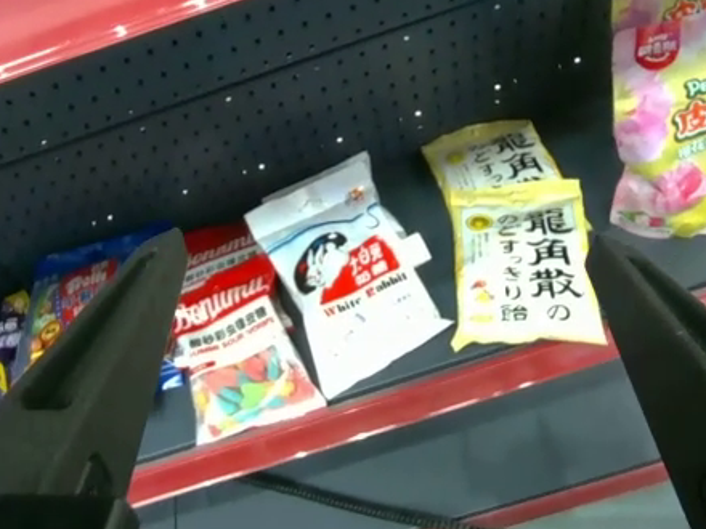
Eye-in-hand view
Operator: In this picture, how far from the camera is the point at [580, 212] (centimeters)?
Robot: The camera is 52.3 cm from the point at [580, 212].
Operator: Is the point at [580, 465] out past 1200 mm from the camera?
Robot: No.
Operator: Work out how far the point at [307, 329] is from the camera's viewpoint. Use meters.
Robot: About 0.511 m.
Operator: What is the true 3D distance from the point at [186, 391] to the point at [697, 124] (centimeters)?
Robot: About 51.7 cm, straight-line.
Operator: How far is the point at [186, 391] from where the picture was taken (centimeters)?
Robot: 52.1 cm.
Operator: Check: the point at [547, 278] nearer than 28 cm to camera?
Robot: No.
